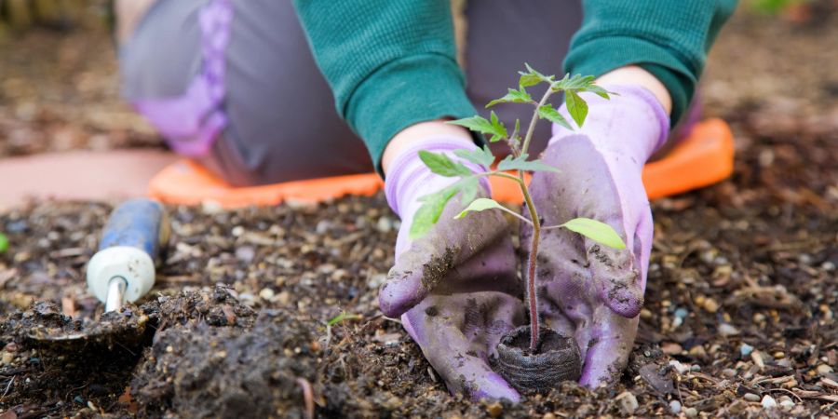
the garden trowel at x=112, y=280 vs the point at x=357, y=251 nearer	garden trowel at x=112, y=280
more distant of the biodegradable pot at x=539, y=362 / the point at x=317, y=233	point at x=317, y=233
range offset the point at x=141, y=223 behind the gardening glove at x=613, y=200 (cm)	14.4
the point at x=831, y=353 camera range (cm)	79.7
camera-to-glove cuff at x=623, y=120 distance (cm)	80.9
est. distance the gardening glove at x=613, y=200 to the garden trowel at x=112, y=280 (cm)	33.5
